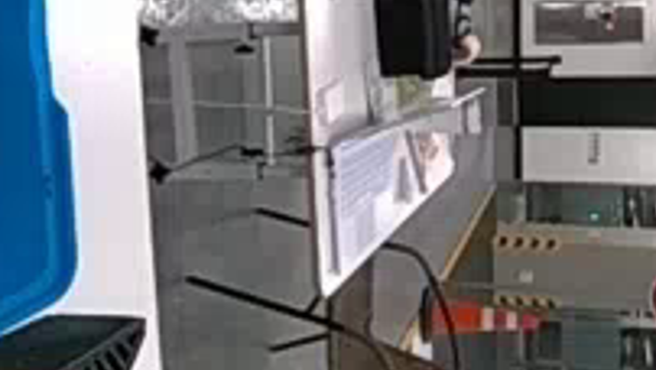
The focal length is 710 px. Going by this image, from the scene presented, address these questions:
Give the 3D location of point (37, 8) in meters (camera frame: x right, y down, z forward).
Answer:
(-0.174, -0.108, 0.436)

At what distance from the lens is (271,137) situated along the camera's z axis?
8.089 ft

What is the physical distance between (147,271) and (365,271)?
1.582 meters

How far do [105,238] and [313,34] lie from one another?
65.8 cm

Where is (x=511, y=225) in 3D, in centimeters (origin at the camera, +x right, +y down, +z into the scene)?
(217.2, 47.4, 818.5)

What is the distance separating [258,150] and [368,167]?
0.725 ft

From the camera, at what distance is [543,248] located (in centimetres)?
795.0

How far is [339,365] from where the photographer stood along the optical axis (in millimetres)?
2186

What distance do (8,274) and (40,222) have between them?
1.39 inches

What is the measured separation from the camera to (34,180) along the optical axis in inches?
17.82

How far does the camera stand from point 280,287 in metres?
2.831

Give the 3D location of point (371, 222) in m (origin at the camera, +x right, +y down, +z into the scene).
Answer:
(0.094, 0.074, 1.450)

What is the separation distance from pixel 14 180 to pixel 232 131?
6.216 ft

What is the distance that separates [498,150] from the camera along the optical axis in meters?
8.912

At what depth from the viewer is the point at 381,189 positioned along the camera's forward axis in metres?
1.509

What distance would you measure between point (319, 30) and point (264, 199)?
4.877 ft

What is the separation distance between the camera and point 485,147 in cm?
787.9

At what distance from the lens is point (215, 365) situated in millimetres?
2383
